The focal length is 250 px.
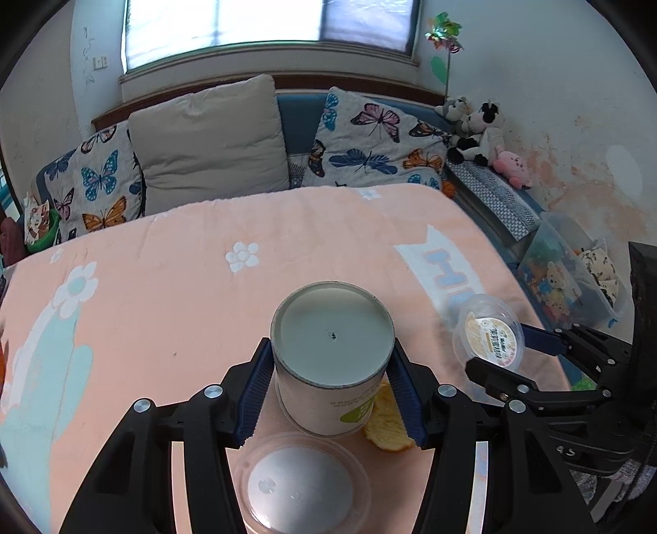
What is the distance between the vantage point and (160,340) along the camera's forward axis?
0.192 m

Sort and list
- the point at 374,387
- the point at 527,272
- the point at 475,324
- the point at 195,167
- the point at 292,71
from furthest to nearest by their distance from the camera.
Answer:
the point at 292,71 → the point at 195,167 → the point at 527,272 → the point at 475,324 → the point at 374,387

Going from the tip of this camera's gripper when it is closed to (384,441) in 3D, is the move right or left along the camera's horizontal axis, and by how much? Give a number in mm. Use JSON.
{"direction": "right", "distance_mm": 39}

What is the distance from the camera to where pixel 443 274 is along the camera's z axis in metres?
0.279

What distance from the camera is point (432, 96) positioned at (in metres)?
1.093

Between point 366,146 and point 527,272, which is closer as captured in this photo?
point 527,272

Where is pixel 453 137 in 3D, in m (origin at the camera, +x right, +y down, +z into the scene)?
(0.608, -0.690, 0.980)

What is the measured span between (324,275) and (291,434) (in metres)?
0.156

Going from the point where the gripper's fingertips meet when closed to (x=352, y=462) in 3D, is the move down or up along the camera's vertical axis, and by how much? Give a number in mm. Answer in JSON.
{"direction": "down", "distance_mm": 97}

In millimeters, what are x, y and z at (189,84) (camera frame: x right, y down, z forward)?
(-743, -1045, 901)

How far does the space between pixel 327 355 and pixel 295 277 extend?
165 mm

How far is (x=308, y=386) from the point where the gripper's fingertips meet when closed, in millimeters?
42

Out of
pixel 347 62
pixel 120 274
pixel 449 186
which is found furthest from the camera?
pixel 347 62

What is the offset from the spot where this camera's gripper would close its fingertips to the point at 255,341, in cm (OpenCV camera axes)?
(-6.1, 1.8, 7.5)

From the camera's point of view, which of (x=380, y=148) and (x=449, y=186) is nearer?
(x=380, y=148)

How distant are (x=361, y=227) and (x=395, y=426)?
0.236 metres

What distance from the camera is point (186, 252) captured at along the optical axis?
26.3 centimetres

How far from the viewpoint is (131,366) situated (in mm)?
170

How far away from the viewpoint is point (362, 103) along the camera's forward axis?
799 mm

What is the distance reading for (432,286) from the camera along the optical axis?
264mm

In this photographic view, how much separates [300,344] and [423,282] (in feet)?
0.675

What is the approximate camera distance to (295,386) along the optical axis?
96 mm

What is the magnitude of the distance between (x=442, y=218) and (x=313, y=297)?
0.317 m

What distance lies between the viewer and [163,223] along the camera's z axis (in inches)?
11.63

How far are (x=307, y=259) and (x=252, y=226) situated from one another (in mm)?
89

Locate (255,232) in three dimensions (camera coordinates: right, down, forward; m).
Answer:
(-0.087, -0.057, 0.294)

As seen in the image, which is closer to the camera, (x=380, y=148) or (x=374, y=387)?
(x=374, y=387)
